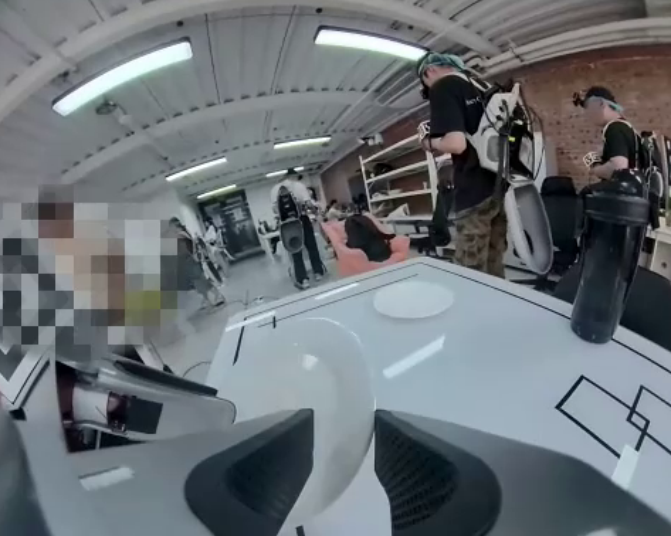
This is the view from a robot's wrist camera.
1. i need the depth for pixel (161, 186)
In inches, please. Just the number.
171.8
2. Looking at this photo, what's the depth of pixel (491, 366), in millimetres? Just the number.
191
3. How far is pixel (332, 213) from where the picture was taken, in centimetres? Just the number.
573.9
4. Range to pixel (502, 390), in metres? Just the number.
0.158
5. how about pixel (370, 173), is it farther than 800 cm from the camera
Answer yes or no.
No.
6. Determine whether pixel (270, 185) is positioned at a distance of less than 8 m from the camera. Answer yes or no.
Yes.
